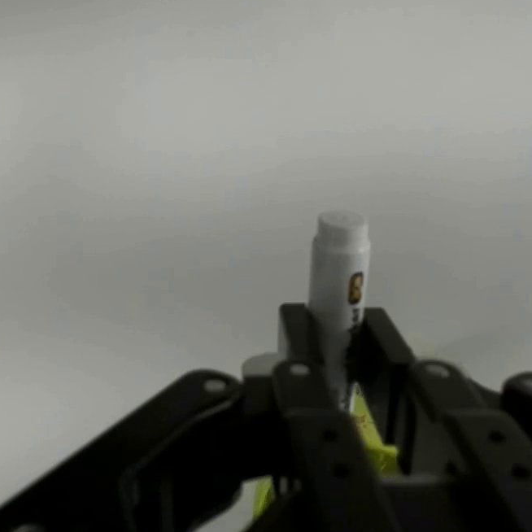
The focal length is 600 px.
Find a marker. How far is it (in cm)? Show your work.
Pixel: (340, 260)
Endpoints: (307, 307), (363, 312)
Span in pixels = √((363 - 307)² + (312 - 307)²) = 56 px
Real span ≈ 1.5 cm
Depth = focal length × real span / span in pixels = 600 × 1.5 / 56 = 16.1 cm
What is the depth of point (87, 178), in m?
0.341
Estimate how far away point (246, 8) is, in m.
0.312
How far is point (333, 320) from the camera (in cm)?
15.7
